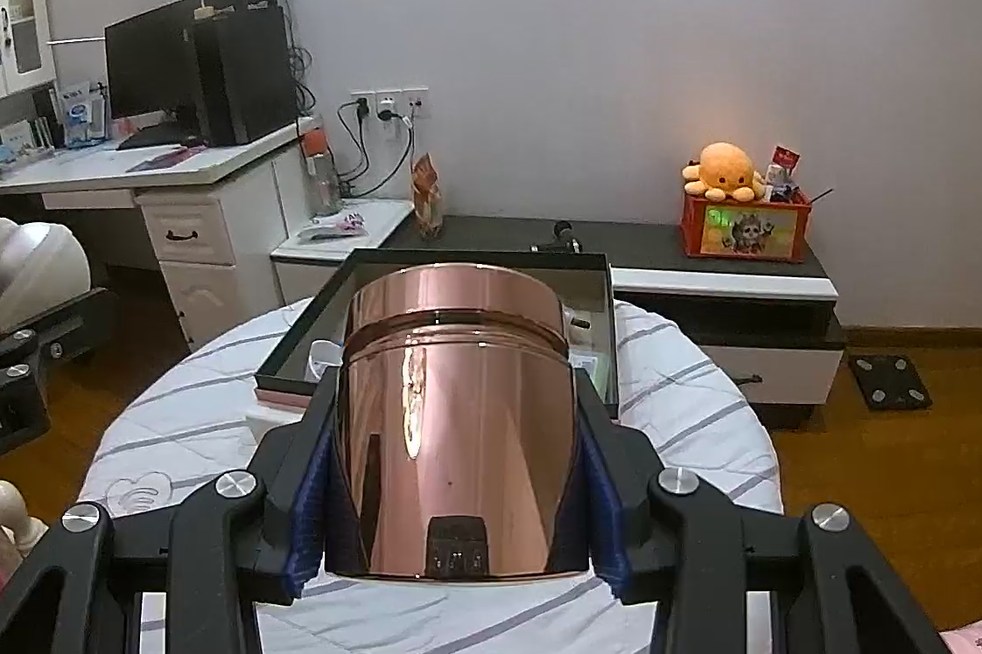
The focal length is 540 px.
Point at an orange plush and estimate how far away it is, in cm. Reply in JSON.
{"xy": [722, 175], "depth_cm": 116.6}
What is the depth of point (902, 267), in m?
1.26
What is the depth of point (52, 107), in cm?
192.9
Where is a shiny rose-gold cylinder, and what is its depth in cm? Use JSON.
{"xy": [454, 412], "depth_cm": 8.5}
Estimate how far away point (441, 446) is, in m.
0.08
